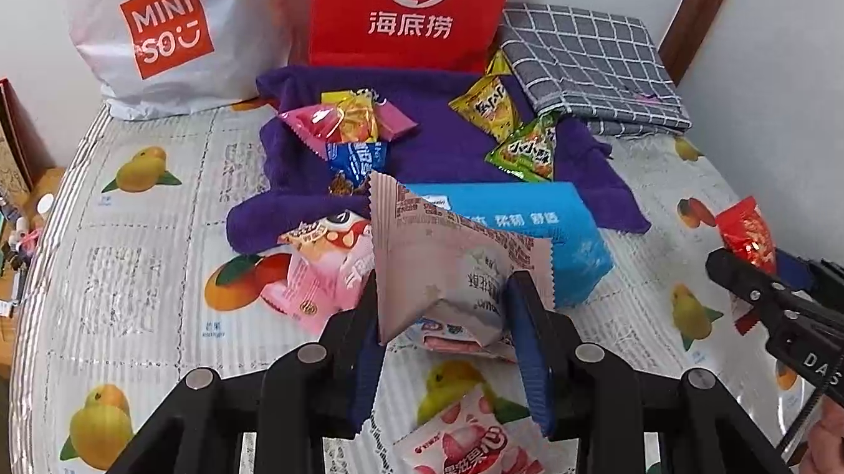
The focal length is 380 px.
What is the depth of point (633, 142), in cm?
50.4
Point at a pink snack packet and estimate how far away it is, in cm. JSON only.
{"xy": [460, 452], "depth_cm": 17.5}
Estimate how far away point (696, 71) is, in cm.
64.7
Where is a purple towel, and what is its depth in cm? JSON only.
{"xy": [447, 148], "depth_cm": 39.4}
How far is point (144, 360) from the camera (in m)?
0.174
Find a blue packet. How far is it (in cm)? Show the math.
Pixel: (353, 159)
Edge pixels: (329, 168), (383, 167)
Span in the image = √((383 − 329)² + (168 − 167)²) = 54 px
True span ≈ 4.5 cm
Depth = focal length × true span ÷ span in the image = 380 × 4.5 ÷ 54 = 31.7 cm
